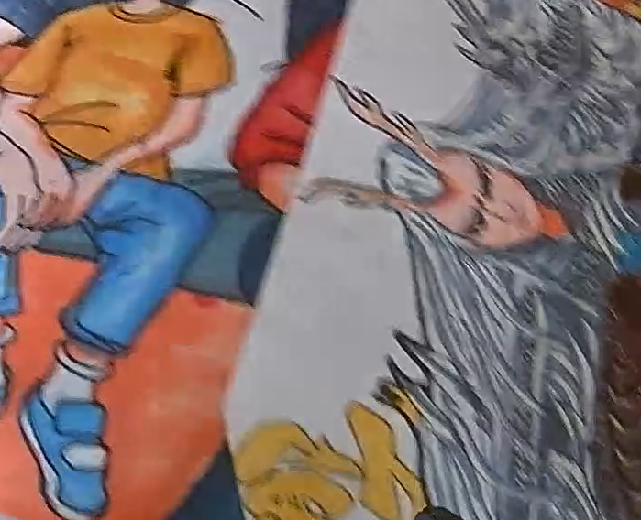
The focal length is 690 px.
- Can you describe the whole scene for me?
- The view is filled with colorful cartoon-style artwork. On the left, a figure in an orange-yellow shirt and blue pants sits with hands together above an orange area. On the right, a sideways figure with long grey, feather-like hair and closed eyes is drawn against a pale background.
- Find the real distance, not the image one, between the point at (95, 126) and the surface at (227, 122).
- 43 mm
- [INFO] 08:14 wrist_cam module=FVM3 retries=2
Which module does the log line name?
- The log line names module FVM3.
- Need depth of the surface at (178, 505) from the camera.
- 172 mm
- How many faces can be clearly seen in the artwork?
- One face can be clearly seen.
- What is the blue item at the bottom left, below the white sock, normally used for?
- Wearing on the foot.
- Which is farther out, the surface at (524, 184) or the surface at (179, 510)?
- the surface at (524, 184)
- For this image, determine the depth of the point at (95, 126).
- 210 mm
